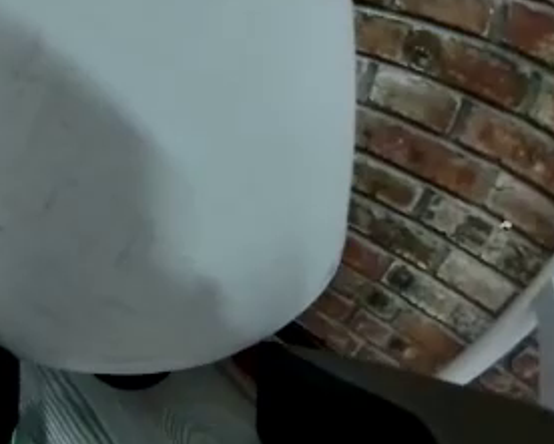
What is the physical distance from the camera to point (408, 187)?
0.428 meters

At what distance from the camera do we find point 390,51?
358mm

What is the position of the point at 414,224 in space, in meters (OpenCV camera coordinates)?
(0.188, 0.004, 0.444)

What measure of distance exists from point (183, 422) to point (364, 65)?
0.429 meters

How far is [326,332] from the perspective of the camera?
612mm

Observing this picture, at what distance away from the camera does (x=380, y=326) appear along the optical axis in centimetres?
54.5

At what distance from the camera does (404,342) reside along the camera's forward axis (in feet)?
1.752

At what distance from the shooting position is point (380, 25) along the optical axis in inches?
13.67

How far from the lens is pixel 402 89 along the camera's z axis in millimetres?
374

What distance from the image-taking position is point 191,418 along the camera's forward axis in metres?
0.235

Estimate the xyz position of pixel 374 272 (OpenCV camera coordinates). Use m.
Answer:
(0.152, 0.076, 0.508)

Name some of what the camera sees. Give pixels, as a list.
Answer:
- lampshade [115,27]

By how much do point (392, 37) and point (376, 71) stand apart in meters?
0.045
